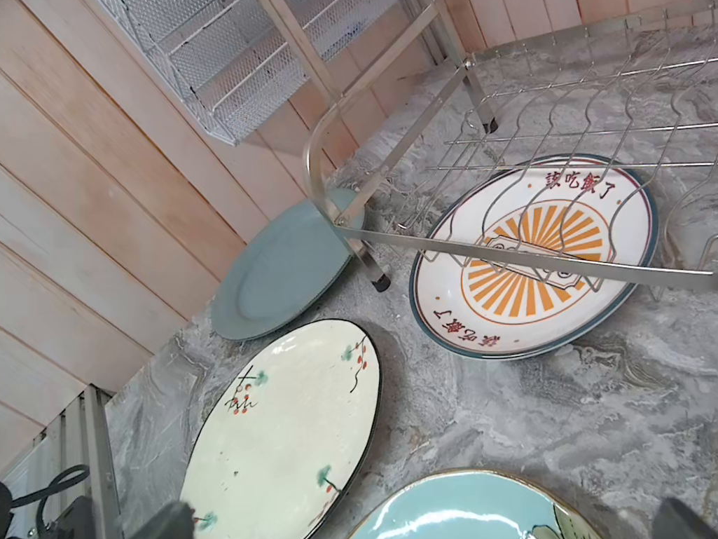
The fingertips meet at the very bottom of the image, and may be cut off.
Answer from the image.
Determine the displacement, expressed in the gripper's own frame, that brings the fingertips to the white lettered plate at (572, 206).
Right: 0.125 metres; down: 0.056 metres; forward: 0.327 metres

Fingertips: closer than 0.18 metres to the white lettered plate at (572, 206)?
Nope

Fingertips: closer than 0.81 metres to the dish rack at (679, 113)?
Yep

